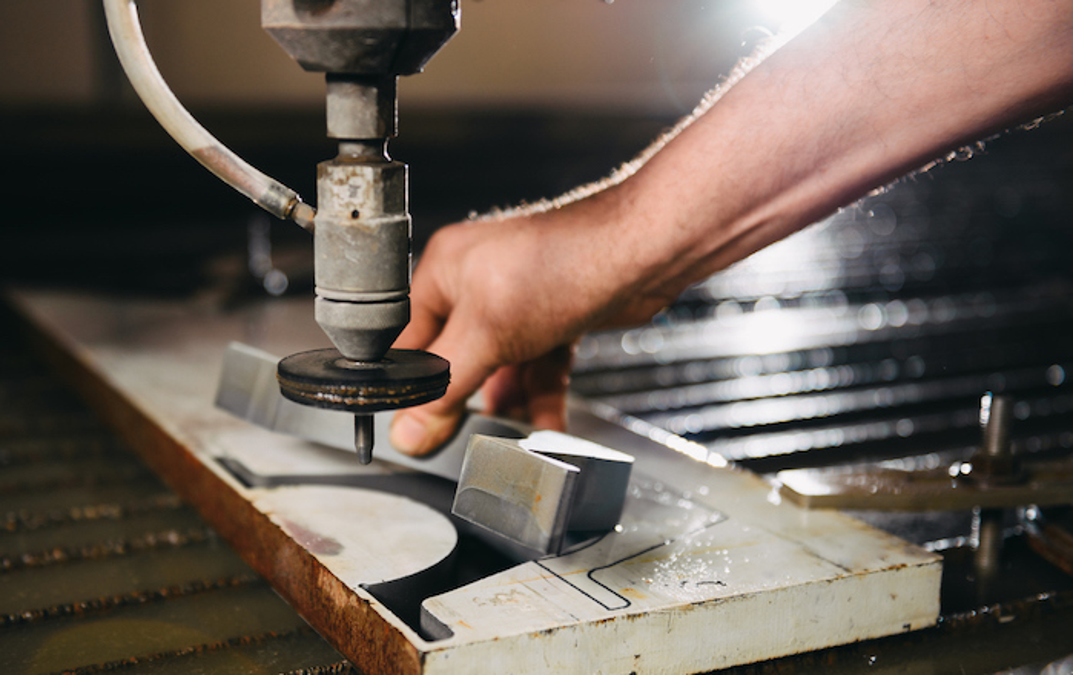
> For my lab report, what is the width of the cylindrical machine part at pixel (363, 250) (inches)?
1.3 inches
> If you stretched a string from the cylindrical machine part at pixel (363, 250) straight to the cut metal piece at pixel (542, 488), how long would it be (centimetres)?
10.9 centimetres
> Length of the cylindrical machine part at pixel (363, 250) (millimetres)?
77 millimetres
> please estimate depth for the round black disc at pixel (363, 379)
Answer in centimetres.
51.1 centimetres
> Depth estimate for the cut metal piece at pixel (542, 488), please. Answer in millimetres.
537 millimetres
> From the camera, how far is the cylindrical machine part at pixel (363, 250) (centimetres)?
51.1 centimetres
